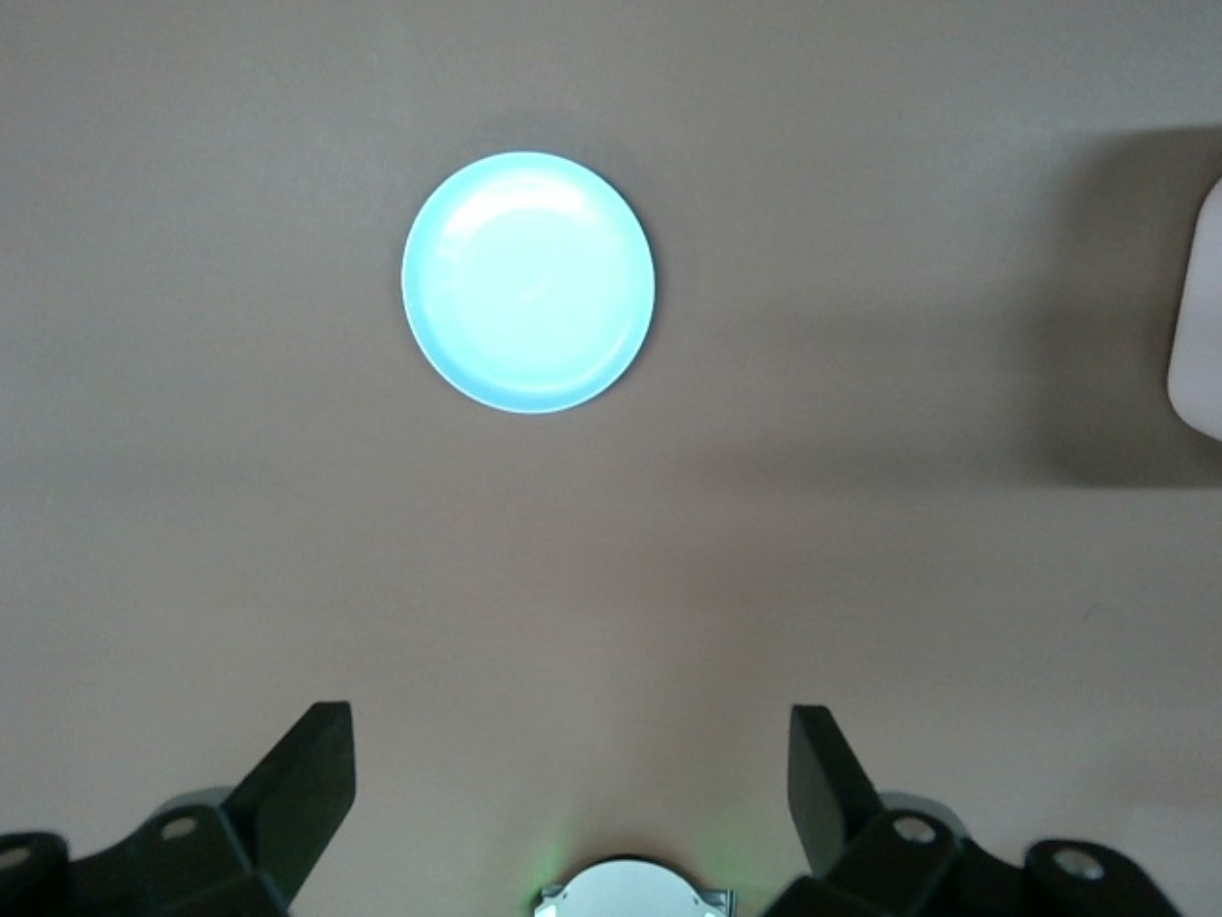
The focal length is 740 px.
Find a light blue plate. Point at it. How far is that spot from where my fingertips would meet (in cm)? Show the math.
Where the fingertips would meet: at (570, 746), depth ≈ 16.4 cm
Light blue plate: at (527, 266), depth ≈ 54.4 cm
Forward = object depth - fingertip depth = 54.4 - 16.4 = 38.0 cm
Right of the fingertips ≈ -5.5 cm
Down from the fingertips ≈ -20.9 cm
Total distance = sqrt(forward^2 + right^2 + down^2) = sqrt(38.0^2 + (-5.5)^2 + (-20.9)^2) = 43.7 cm
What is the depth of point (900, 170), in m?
0.514
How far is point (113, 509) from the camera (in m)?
0.631
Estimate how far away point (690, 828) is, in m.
0.689
